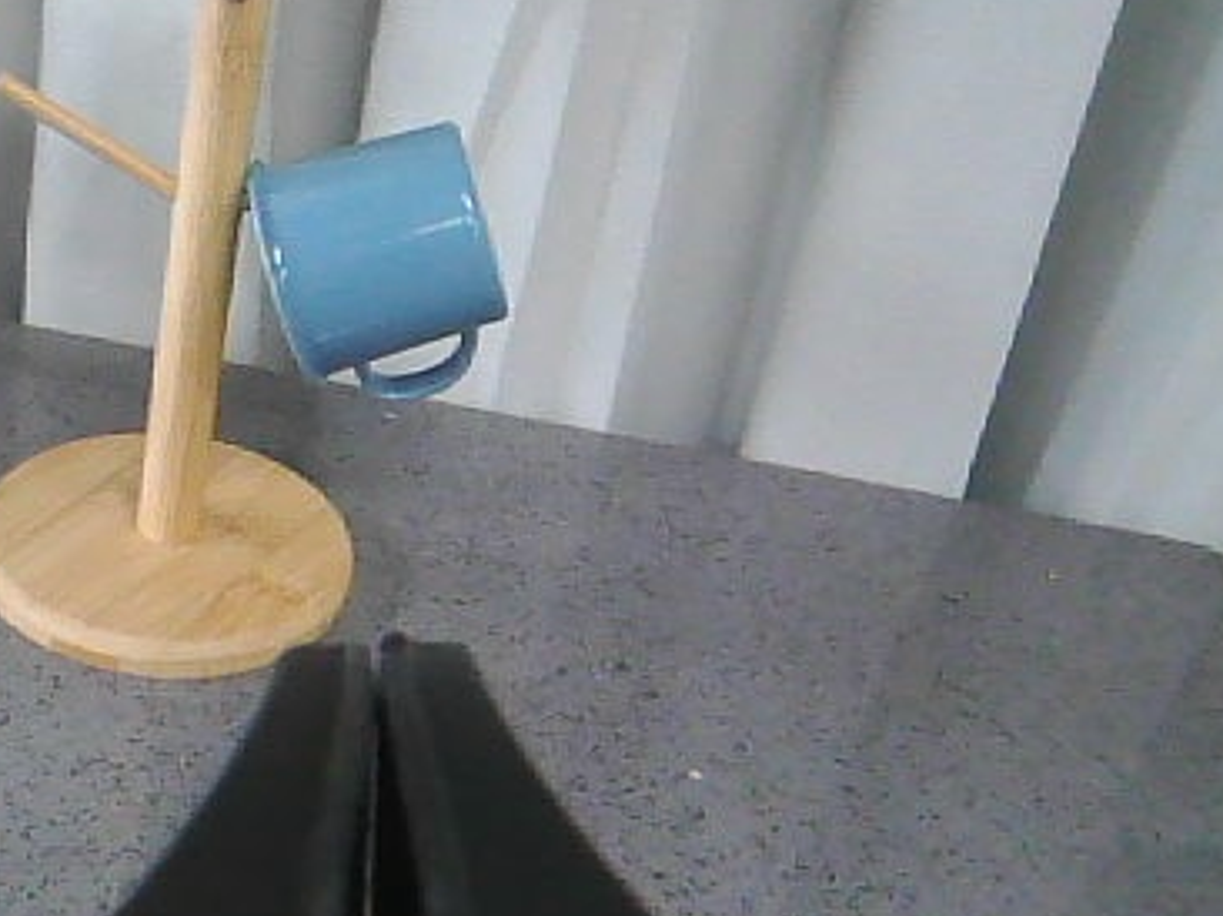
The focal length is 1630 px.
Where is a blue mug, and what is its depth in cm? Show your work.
Position in the image: (369, 229)
Edge pixels: (273, 295), (488, 244)
Size in pixels = √((488 - 273)² + (295 - 244)²) = 221 px
Physical size ≈ 6.7 cm
Depth = focal length · physical size / size in pixels = 1630 · 6.7 / 221 = 49.4 cm
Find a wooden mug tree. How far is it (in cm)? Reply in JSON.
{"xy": [162, 553], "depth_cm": 55.4}
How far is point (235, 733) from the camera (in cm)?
50.0
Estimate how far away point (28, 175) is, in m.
0.713
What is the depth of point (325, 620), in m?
0.546
